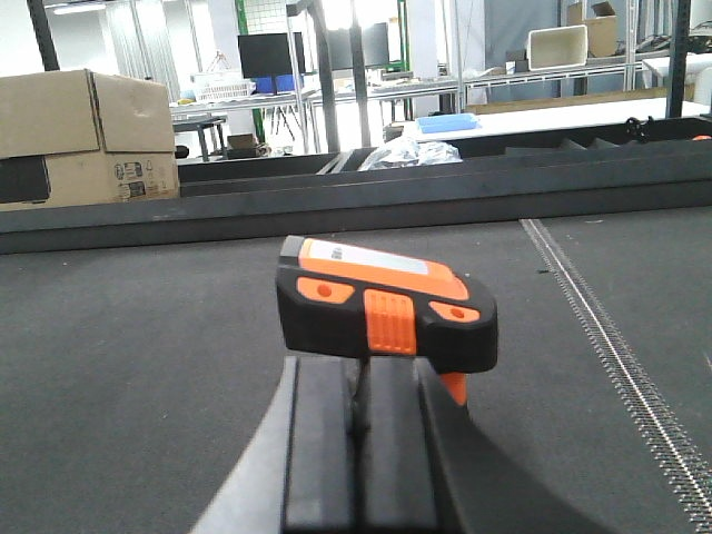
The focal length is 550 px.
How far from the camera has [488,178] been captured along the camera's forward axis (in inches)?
33.38

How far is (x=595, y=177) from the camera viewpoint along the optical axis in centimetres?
82.8

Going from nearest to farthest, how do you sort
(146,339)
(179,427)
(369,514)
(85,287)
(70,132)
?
1. (369,514)
2. (179,427)
3. (146,339)
4. (85,287)
5. (70,132)

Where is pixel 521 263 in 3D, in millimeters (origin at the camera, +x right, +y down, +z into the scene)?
(206, 16, 694)

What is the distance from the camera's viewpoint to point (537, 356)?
490mm

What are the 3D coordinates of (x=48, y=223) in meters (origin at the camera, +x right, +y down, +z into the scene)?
(-0.524, -0.047, 0.943)

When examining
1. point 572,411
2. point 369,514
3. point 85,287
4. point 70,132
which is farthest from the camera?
point 70,132

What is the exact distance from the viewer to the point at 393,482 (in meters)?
0.083

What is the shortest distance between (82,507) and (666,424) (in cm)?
40.8

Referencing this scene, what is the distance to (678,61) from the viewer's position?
1767 millimetres

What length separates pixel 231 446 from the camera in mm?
421

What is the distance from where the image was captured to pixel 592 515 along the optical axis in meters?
0.326

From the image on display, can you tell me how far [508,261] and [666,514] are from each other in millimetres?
402

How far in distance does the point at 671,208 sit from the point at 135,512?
0.799 metres

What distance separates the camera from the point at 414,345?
0.772ft

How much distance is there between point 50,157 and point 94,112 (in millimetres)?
114

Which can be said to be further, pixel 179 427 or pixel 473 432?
pixel 179 427

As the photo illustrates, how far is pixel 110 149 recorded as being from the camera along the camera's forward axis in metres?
0.949

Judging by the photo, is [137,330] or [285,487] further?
[137,330]

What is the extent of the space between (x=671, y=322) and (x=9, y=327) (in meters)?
0.737

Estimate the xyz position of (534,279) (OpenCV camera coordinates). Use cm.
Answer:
(20.6, 3.4, 64.0)

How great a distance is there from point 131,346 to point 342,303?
1.451ft

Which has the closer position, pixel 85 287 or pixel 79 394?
pixel 79 394
